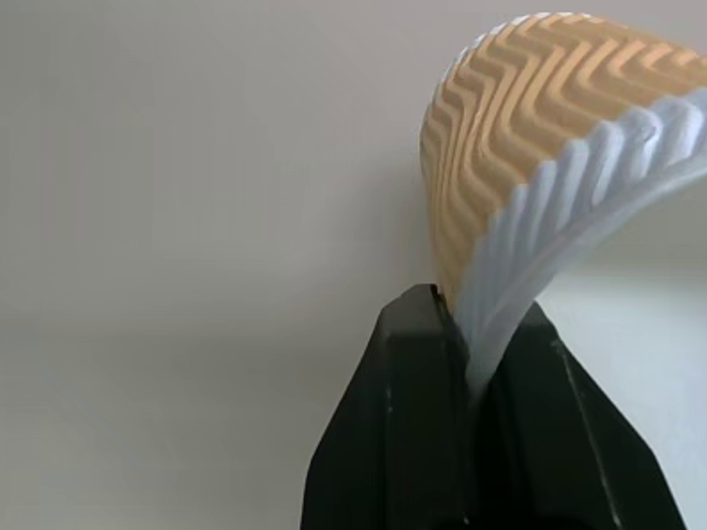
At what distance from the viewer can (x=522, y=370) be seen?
0.070 metres

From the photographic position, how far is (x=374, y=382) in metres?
0.070

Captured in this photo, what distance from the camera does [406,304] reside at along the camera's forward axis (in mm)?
84

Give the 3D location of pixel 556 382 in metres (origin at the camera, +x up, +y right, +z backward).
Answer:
(-0.011, 0.020, -0.069)

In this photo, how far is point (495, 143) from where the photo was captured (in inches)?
3.56

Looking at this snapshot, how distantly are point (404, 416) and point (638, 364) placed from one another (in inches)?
2.86

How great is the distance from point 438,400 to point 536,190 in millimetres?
25

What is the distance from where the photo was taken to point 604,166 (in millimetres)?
70

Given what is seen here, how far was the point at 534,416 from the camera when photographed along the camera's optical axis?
67 millimetres

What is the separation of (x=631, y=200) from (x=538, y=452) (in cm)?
2.5

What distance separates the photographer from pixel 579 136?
76 millimetres

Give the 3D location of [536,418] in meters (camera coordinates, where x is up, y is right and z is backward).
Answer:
(-0.014, 0.017, -0.067)

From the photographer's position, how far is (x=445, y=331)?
7.7 cm

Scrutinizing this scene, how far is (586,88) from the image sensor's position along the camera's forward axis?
0.086 meters

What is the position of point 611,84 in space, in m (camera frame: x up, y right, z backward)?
(0.022, 0.031, -0.084)
